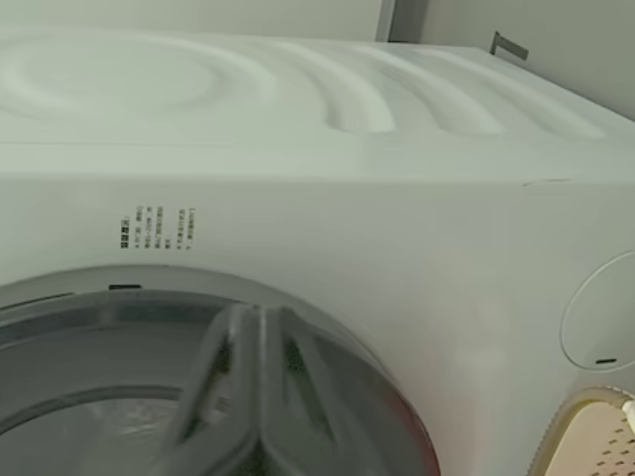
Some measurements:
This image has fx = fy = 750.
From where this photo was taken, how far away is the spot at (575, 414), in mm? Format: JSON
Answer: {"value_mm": 456}
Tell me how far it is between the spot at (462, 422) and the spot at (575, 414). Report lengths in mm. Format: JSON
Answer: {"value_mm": 65}
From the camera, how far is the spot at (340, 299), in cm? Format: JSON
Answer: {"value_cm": 41.7}
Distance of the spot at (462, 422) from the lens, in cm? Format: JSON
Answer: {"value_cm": 48.0}
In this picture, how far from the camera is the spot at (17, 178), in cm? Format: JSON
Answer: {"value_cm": 34.8}
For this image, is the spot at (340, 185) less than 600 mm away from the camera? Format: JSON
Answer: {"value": true}
